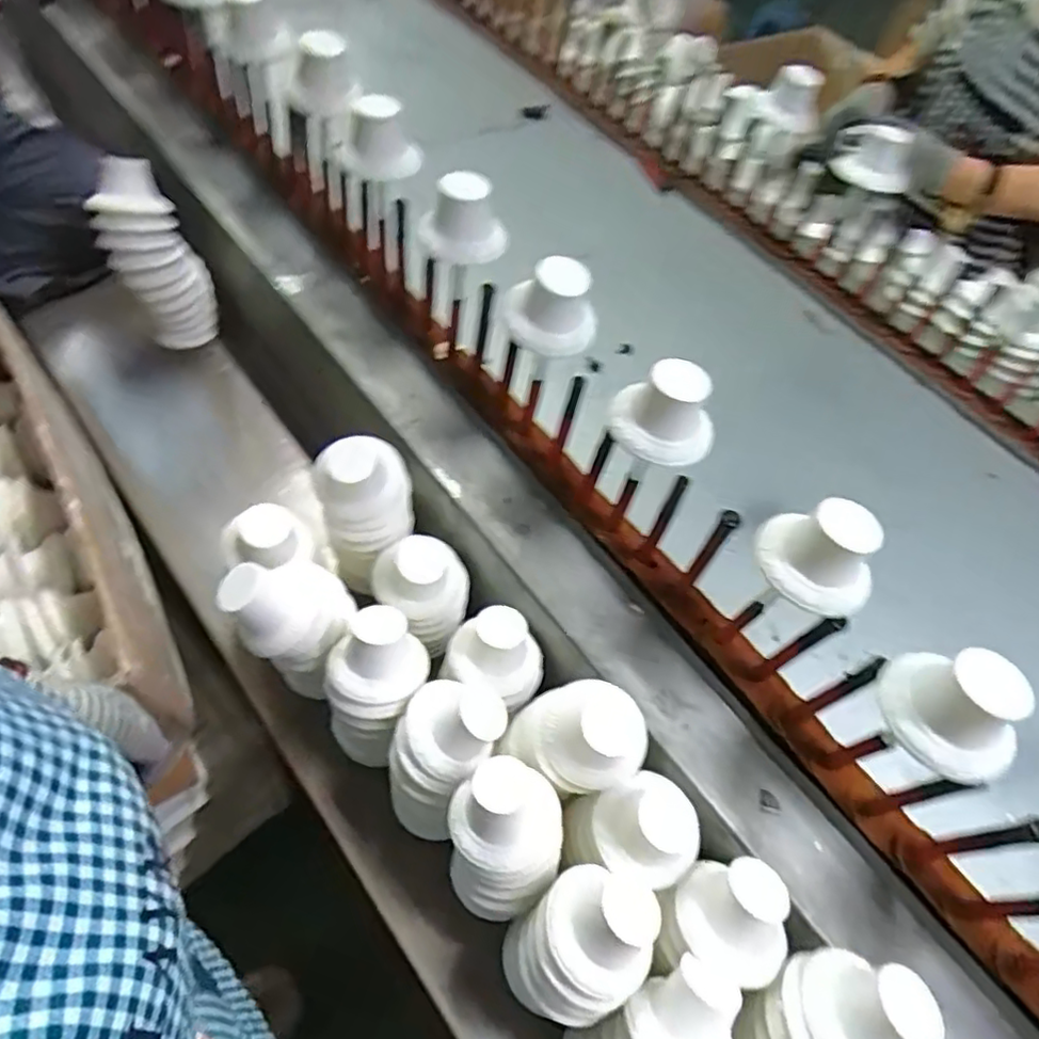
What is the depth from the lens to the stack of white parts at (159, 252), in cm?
94.5
